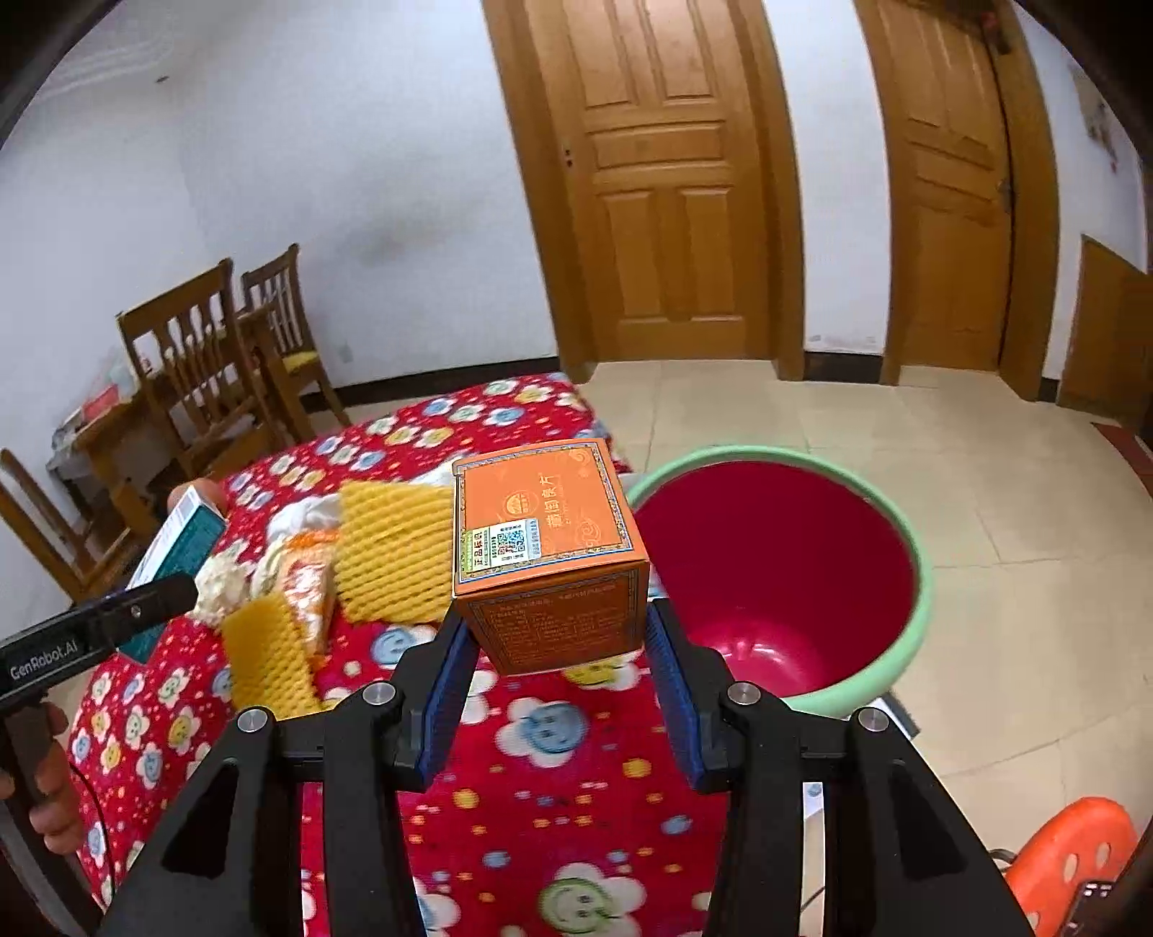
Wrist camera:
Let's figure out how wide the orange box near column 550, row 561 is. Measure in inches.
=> Around 1.6 in.
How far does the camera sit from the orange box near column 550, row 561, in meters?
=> Around 0.094 m.
